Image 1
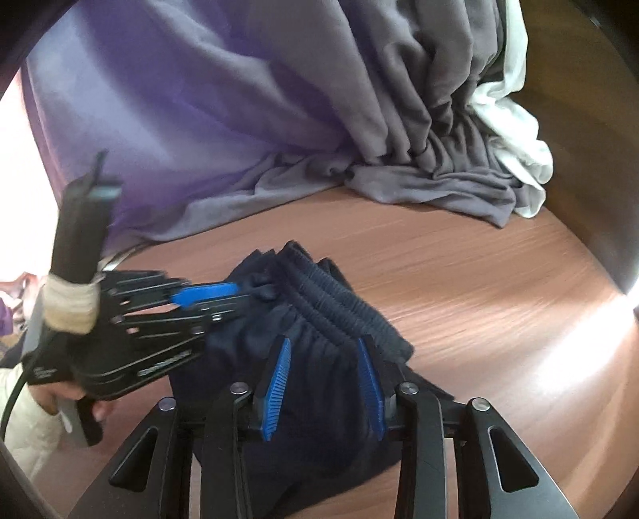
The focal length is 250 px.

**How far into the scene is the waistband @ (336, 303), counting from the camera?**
approx. 17.8 centimeters

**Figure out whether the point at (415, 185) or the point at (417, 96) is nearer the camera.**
the point at (417, 96)

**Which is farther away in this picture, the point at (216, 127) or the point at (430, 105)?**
the point at (216, 127)

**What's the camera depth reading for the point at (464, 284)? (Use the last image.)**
approx. 21.7 centimeters

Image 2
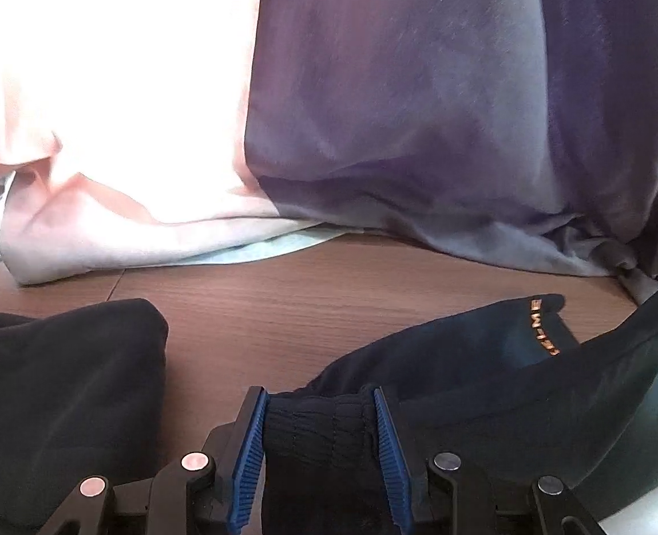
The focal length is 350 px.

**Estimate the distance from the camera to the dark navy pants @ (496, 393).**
approx. 17.7 centimeters

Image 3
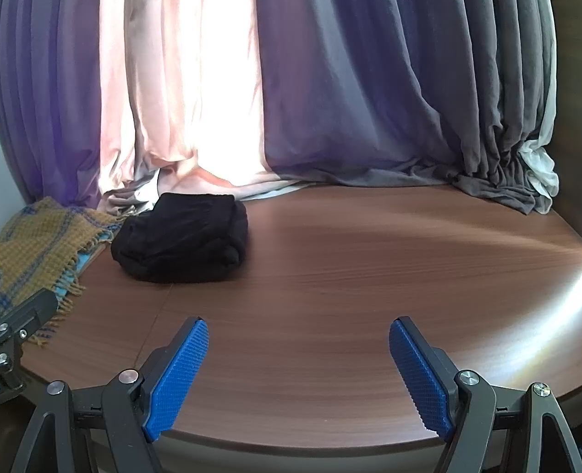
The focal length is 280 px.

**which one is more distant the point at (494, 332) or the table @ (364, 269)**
the table @ (364, 269)

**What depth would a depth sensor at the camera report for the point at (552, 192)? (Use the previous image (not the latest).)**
approx. 36.0 centimeters

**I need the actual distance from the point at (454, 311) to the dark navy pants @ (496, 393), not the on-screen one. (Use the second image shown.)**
approx. 15.8 centimeters

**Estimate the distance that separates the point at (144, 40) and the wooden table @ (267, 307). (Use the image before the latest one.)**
approx. 26.0 centimeters

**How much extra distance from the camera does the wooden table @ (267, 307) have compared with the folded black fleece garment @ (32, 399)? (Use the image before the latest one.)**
approx. 16.8 centimeters

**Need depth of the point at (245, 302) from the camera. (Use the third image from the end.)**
approx. 19.5 centimeters

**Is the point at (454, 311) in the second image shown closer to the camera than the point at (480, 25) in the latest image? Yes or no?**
yes

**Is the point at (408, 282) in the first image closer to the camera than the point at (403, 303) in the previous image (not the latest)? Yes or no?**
yes

